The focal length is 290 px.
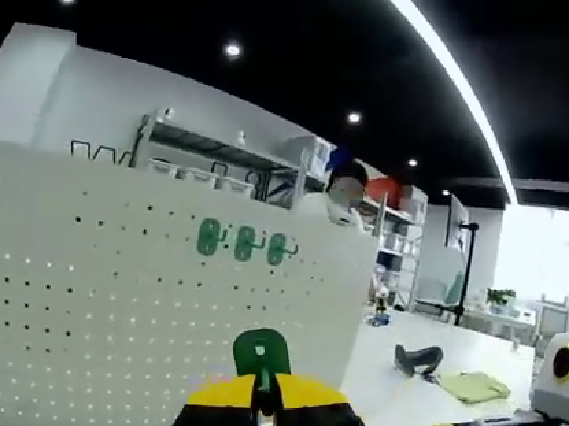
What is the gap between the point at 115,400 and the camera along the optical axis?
0.851ft

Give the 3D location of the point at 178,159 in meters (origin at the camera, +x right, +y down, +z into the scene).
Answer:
(-1.019, -0.538, 2.672)

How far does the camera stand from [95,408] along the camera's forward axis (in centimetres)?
24.0

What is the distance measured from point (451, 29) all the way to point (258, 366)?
2.783 m

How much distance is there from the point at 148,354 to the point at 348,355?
393mm

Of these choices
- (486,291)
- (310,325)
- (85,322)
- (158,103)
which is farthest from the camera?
(486,291)

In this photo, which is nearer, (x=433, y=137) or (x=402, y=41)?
(x=402, y=41)

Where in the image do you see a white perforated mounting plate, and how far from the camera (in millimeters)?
(76, 302), 241 millimeters

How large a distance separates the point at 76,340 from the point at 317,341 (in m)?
0.376

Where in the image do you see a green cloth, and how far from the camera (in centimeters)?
(476, 385), 62.3 centimeters

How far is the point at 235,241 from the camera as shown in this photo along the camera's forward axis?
1.178ft

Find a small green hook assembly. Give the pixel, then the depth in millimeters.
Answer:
[259, 351], 119 millimeters

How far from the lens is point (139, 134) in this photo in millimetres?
2364

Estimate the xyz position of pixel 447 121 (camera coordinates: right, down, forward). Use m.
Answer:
(2.138, -1.232, 3.228)

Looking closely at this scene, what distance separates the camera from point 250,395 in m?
0.081

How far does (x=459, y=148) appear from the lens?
12.344 ft

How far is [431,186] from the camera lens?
523.2 cm

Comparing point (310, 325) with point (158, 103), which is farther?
point (158, 103)

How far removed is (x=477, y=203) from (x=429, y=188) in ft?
3.542

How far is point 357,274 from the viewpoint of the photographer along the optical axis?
513mm
